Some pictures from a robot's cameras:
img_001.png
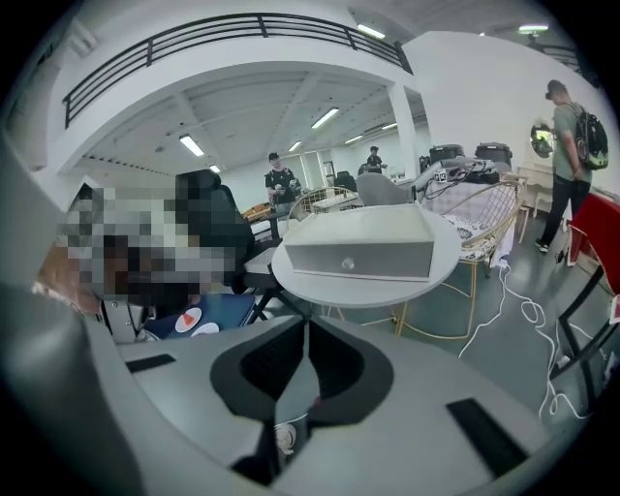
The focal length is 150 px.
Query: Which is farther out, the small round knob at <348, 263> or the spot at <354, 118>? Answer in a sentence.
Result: Of the small round knob at <348, 263> and the spot at <354, 118>, the one with the larger depth is the spot at <354, 118>.
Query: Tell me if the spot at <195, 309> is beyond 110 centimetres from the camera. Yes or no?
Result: No
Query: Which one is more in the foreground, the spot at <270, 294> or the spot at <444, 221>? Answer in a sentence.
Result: Depth-wise, of the spot at <270, 294> and the spot at <444, 221>, the nearer is the spot at <444, 221>.
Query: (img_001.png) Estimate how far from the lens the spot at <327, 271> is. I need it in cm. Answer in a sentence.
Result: Along the camera's viewing axis, the spot at <327, 271> is 25.8 centimetres out.
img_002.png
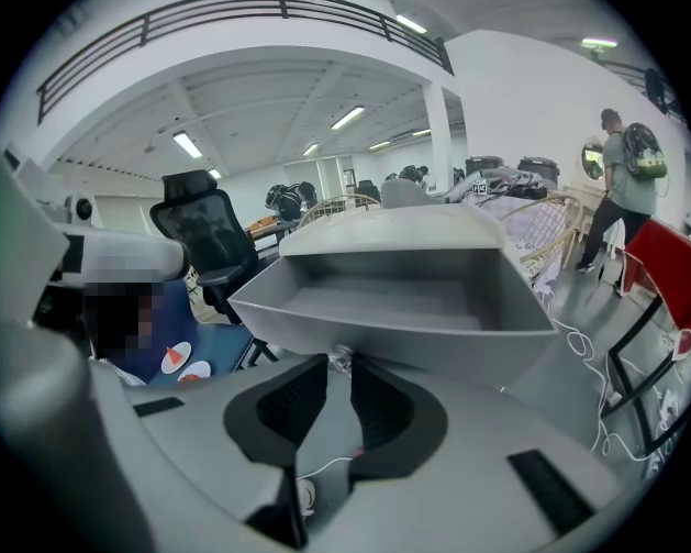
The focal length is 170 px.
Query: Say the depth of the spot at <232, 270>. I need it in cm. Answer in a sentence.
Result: The spot at <232, 270> sits 49.3 centimetres from the camera.
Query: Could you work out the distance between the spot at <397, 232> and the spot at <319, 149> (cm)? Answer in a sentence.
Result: Between the spot at <397, 232> and the spot at <319, 149>, the distance is 647.3 centimetres.
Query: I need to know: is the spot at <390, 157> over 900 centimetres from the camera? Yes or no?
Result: No
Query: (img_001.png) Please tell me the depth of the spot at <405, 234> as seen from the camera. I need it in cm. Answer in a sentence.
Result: In camera coordinates, the spot at <405, 234> has a depth of 17.4 centimetres.
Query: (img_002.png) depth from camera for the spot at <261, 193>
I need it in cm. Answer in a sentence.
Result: Measured from the camera, the spot at <261, 193> is 495.9 centimetres away.
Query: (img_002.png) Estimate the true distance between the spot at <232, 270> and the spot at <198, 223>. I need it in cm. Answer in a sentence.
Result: As the crow flies, the spot at <232, 270> to the spot at <198, 223> is 52.8 centimetres.
